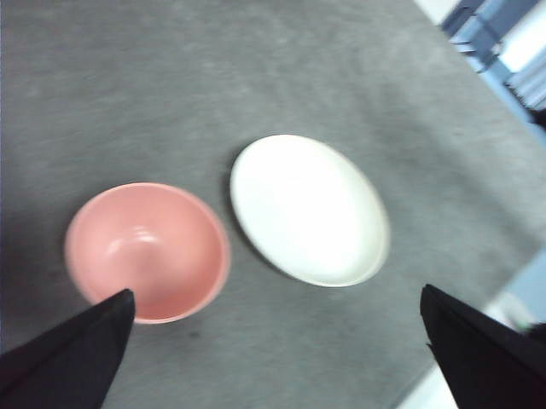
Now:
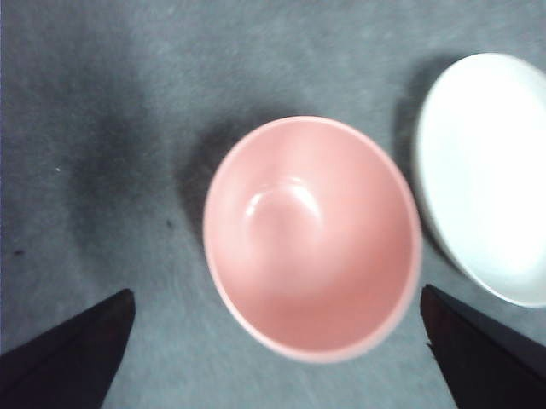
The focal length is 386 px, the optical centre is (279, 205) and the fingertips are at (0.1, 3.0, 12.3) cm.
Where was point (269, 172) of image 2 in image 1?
[120, 224]
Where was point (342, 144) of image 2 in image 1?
[167, 198]
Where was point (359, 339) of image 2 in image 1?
[192, 308]
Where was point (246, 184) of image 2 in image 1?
[102, 233]
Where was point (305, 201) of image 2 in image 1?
[152, 241]
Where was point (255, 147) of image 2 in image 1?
[103, 206]
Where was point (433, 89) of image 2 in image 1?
[239, 160]
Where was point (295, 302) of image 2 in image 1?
[151, 305]
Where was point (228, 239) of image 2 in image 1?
[95, 272]
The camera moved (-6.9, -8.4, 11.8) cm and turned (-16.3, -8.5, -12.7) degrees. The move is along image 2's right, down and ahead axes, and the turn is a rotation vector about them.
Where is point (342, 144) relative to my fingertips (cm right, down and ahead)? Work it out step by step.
Match in image 1: (167, 198)
Lens distortion: small
Corrected for the turn = (167, 198) rotated by (16.3, 8.5, 12.7) degrees = (239, 68)
Shift in x = 239 - 342 = -103 px
Pixels from centre = 239 - 279 = -40 px
Depth = (focal length · move right - pixels from centre · move ahead) / shift = (386 · (-6.9) - (-40) · 11.8) / (-103) = (-2663.4 - (-472)) / (-103) = -2191.4 / (-103) = 21.3 cm
Right of the camera = (x - centre x) · depth / focal length = (342 - 279) · 21.3 / 386 = 3.5 cm
Down from the camera = (y - centre y) · depth / focal length = (144 - 205) · 21.3 / 386 = -3.4 cm
From the fingertips = (right, down, depth) - fingertips = (3.5, -3.4, 21.3) - (0.1, 3.0, 12.3) = (3.4, -6.4, 9.0) cm
Between the fingers? no
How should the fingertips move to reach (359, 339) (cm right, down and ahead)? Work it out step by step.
Match in image 1: (192, 308)
Lens distortion: small
Corrected for the turn = (192, 308) rotated by (16.3, 8.5, 12.7) degrees = (245, 181)
Shift in y = 181 - 339 = -158 px
Pixels from centre = 181 - 205 = -24 px
Depth = (focal length · move down - pixels from centre · move ahead) / shift = (386 · (-8.4) - (-24) · 11.8) / (-158) = (-3242.4 - (-283.2)) / (-158) = -2959.2 / (-158) = 18.7 cm
Right of the camera = (x - centre x) · depth / focal length = (359 - 279) · 18.7 / 386 = 3.9 cm
Down from the camera = (y - centre y) · depth / focal length = (339 - 205) · 18.7 / 386 = 6.5 cm
From the fingertips = (right, down, depth) - fingertips = (3.9, 6.5, 18.7) - (0.1, 3.0, 12.3) = (3.8, 3.5, 6.4) cm
Between the fingers? no
